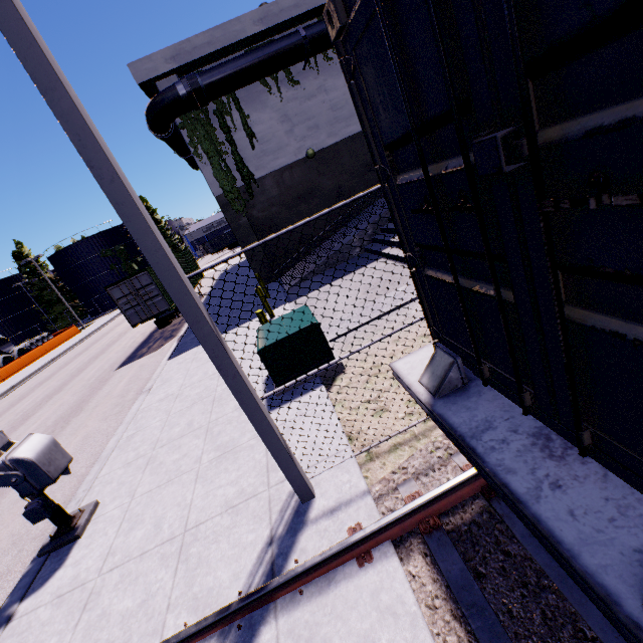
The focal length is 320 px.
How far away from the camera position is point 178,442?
6484 millimetres

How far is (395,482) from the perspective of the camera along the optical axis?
150 inches

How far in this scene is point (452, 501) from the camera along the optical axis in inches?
126

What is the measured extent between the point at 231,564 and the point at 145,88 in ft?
58.1

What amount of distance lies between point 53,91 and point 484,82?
9.61 ft

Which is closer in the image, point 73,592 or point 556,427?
point 556,427

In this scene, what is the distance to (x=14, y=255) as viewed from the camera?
2138 inches

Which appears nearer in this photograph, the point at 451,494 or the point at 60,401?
the point at 451,494

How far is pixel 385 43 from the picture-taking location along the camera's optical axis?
1.69 metres

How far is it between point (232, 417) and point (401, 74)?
6.21 meters

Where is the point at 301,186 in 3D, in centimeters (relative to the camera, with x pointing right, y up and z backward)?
(-101, 699, -1664)

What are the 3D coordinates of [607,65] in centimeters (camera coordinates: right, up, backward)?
(78, 70, -88)

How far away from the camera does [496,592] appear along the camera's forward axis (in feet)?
8.38

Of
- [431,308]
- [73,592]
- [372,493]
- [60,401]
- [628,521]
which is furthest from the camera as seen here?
[60,401]

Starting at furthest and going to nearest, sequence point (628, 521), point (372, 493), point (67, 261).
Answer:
1. point (67, 261)
2. point (372, 493)
3. point (628, 521)

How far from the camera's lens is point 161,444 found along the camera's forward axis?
6.70m

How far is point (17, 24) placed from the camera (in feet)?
7.28

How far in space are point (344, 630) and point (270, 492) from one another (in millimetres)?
1879

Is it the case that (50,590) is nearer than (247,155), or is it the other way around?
(50,590)

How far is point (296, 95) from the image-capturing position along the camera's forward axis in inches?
607

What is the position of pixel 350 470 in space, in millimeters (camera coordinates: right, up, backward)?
(365, -1902, -4098)

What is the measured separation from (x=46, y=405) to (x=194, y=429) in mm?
13204

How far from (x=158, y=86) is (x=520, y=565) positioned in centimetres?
1867
